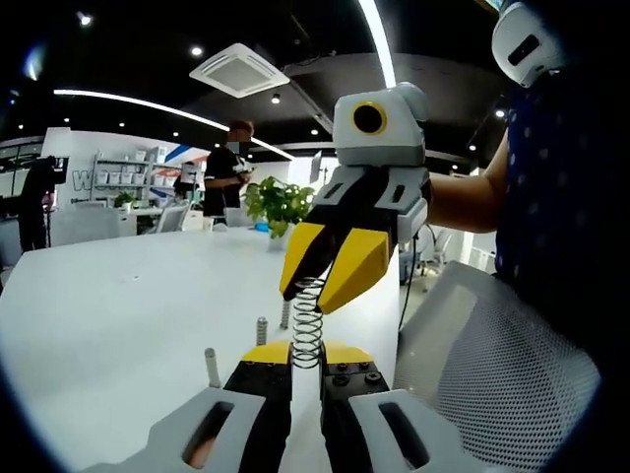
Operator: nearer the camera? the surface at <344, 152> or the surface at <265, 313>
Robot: The surface at <344, 152>.
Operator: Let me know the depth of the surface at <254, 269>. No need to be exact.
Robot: 631 millimetres.
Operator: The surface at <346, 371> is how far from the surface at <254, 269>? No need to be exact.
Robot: 588 millimetres.
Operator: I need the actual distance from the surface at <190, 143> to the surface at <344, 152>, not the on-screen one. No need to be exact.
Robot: 6387 millimetres.
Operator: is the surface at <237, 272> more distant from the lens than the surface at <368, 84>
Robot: No.
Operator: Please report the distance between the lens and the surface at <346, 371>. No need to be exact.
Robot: 76 millimetres.
